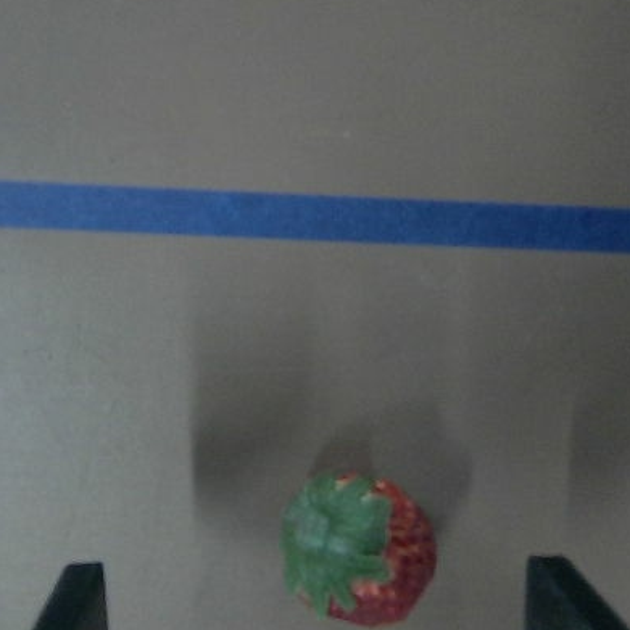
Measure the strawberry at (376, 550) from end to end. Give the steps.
True size ≈ 3.2 cm
Endpoints: (282, 550), (435, 550)
Apparent size = 435 - 282 = 153 px
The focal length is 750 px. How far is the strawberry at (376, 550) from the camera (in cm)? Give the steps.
Depth = focal length · true size / apparent size = 750 · 3.2 / 153 = 15.7 cm
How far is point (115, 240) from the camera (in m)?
0.16
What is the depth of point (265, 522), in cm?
17.6
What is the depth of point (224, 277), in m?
0.17
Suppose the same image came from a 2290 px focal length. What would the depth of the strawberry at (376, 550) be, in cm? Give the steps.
Depth = focal length · true size / apparent size = 2290 · 3.2 / 153 = 47.9 cm
